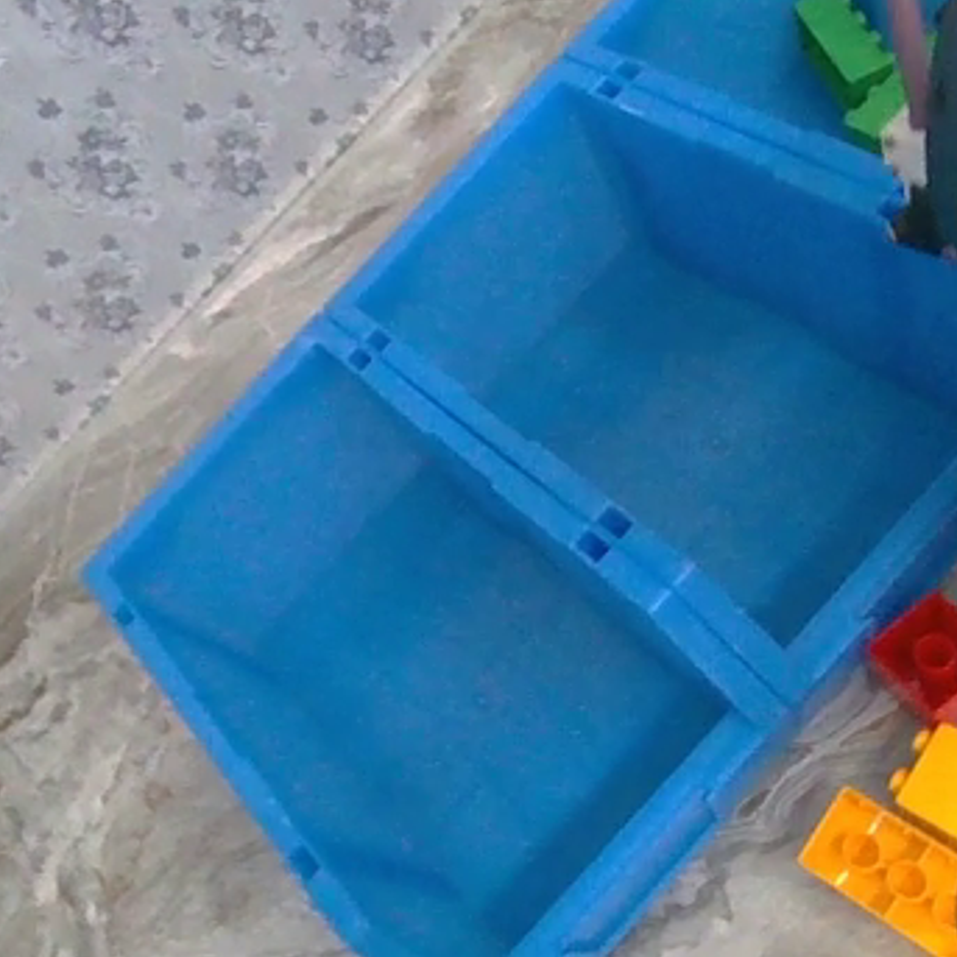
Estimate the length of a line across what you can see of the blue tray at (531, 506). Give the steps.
Physical span ≈ 24.4 cm
Edge pixels: (422, 205), (873, 626)
Span in pixels = √((873 - 422)² + (626 - 205)²) = 617 px
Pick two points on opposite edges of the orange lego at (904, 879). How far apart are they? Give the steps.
Physical span ≈ 3.1 cm
Edge pixels: (880, 917), (931, 840)
Span in pixels = √((931 - 880)² + (917 - 840)²) = 92 px
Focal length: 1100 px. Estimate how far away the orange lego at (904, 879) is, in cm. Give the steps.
Distance = focal length × physical span / span in pixels = 1100 × 3.1 / 92 = 37.1 cm
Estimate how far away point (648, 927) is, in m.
0.409
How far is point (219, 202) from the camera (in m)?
0.677
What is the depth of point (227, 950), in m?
0.482
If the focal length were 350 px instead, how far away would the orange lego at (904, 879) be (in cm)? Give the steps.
Distance = focal length × physical span / span in pixels = 350 × 3.1 / 92 = 11.8 cm
